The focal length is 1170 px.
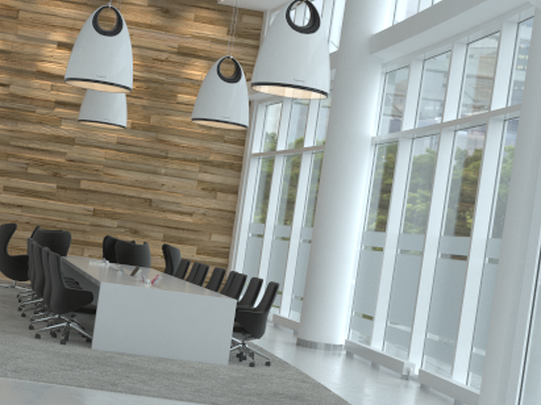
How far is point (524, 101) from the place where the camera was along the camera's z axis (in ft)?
32.8

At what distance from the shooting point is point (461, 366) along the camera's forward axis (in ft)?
43.0

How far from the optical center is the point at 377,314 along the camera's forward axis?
16219 mm

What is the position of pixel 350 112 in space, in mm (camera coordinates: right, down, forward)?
(1139, -1286, 16929)

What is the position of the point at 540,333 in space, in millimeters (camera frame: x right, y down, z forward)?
(1726, 845, 7613)

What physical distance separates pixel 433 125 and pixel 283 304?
663cm

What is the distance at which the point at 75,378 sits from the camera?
989 cm

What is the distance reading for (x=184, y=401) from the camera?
954 centimetres

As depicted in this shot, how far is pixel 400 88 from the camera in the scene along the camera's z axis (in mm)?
17148

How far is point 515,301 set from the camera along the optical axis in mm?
7767

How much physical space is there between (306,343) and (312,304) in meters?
0.58

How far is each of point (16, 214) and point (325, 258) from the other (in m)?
8.65

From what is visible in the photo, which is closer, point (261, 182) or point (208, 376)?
point (208, 376)

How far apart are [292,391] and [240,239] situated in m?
12.7

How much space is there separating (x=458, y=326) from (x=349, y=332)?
472 cm

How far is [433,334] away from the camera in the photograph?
14.4 metres

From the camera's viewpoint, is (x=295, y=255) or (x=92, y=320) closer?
(x=92, y=320)

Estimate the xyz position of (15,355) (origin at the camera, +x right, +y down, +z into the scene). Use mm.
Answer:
(-2398, 1441, 10784)

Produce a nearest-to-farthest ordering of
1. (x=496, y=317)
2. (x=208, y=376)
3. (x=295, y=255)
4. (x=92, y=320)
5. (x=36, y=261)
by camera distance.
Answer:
1. (x=496, y=317)
2. (x=208, y=376)
3. (x=36, y=261)
4. (x=92, y=320)
5. (x=295, y=255)

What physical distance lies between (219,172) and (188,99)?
1629 millimetres

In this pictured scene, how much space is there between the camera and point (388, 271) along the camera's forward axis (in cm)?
1627

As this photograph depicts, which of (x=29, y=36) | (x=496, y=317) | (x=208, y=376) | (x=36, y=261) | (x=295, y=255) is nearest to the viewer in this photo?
(x=496, y=317)

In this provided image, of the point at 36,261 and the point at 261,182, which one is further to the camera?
the point at 261,182
